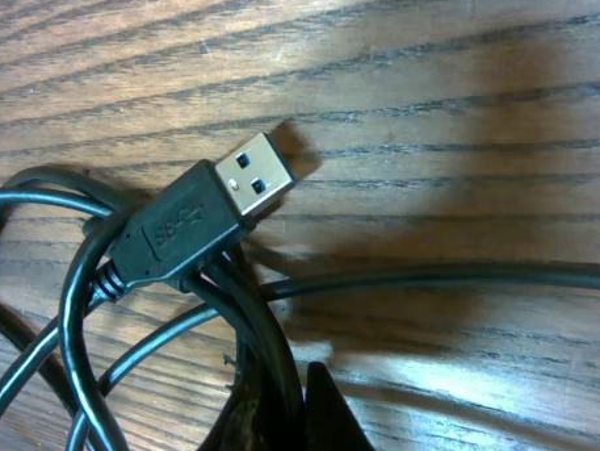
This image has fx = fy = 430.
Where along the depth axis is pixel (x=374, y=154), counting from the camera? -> 8.7 cm from the camera.
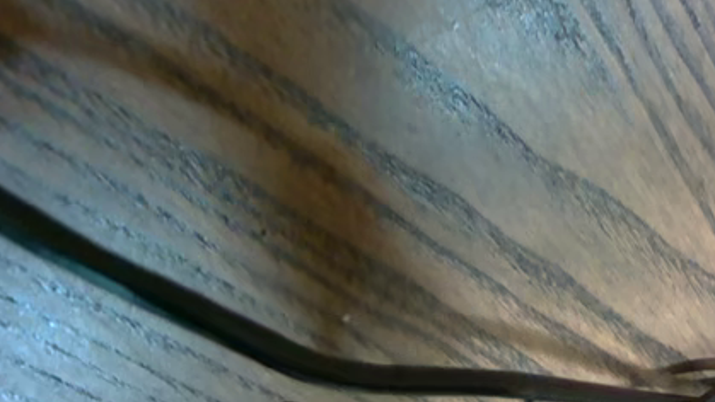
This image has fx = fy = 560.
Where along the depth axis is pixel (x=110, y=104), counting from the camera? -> 8.6 cm from the camera.
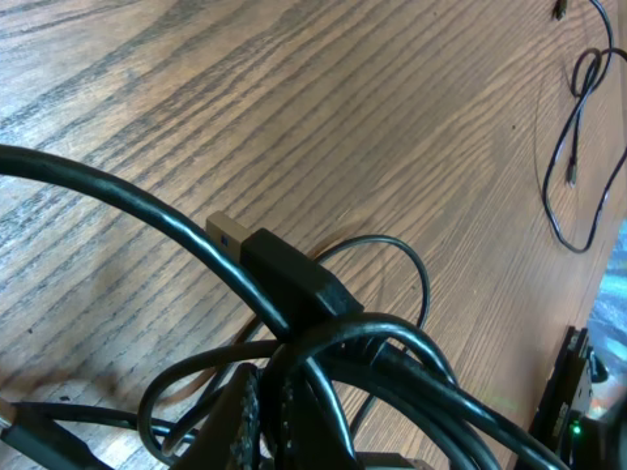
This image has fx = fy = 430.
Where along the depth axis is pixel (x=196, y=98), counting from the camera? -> 15.7 cm from the camera.
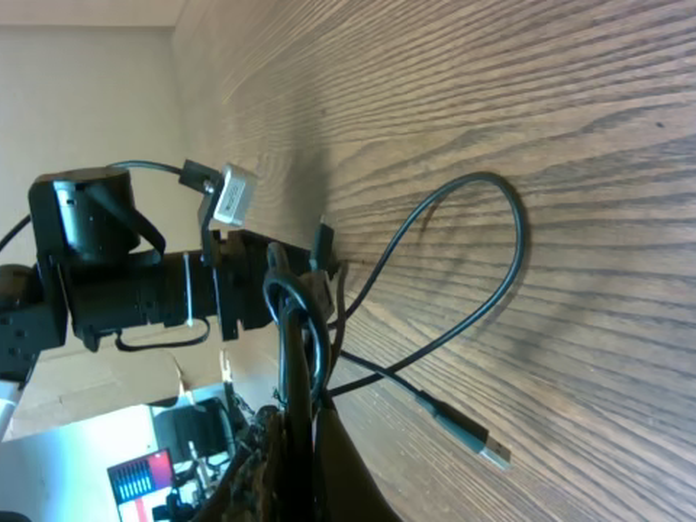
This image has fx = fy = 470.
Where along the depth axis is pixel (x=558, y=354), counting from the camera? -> 21.6 cm from the camera.
